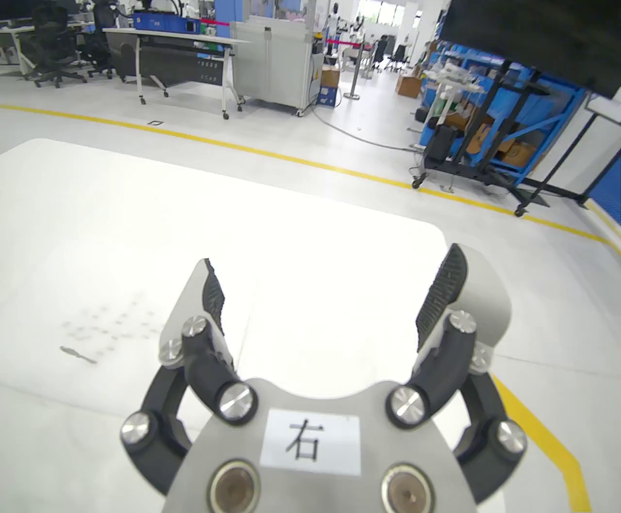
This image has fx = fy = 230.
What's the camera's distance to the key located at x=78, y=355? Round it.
Roughly 25 cm.
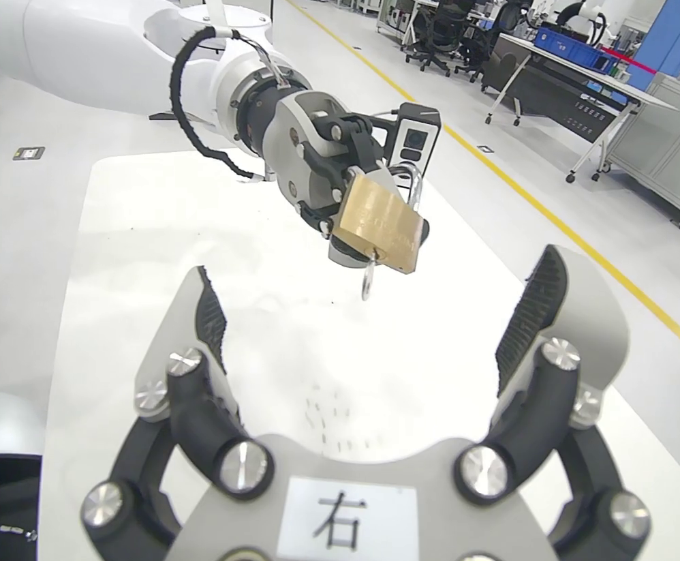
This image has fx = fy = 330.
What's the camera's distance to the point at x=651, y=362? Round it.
Roughly 142 cm.
